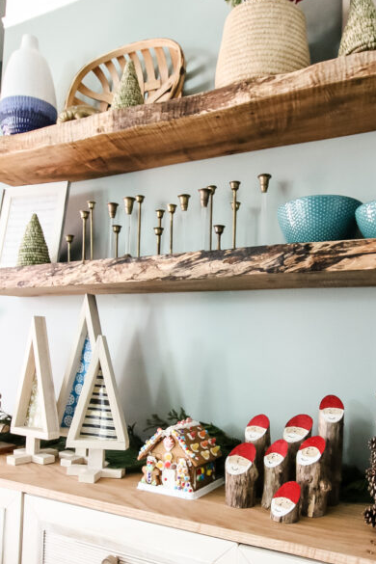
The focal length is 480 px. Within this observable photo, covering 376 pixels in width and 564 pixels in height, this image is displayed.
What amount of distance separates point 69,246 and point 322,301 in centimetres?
75

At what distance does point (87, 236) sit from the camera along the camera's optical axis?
1.58m

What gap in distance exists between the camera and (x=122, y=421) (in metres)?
1.12

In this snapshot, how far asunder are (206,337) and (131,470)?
40cm

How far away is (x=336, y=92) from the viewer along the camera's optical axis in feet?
3.42

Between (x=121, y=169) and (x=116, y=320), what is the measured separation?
456mm

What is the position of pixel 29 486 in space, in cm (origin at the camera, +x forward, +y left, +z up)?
(102, 35, -45)

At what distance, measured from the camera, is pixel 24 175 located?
164 centimetres

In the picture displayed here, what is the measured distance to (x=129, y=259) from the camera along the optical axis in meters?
1.18

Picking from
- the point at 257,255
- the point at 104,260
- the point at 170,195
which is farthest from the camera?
the point at 170,195

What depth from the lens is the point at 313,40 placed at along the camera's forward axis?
4.31 ft

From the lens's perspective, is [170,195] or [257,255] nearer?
[257,255]

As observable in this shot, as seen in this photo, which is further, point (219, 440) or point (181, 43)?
point (181, 43)

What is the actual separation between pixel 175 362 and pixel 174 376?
0.13 feet

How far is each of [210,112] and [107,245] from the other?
57 centimetres

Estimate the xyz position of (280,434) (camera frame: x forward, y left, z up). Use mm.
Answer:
(1174, -233, -387)

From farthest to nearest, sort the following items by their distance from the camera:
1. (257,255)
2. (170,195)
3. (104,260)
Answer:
(170,195) > (104,260) > (257,255)

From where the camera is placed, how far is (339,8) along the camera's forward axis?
1.29m

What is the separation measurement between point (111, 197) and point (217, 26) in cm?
56

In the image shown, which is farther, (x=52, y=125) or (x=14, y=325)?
(x=14, y=325)

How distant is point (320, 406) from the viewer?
0.99m

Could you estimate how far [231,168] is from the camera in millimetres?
1369

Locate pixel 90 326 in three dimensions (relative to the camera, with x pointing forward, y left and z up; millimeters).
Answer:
(1281, 257, -122)
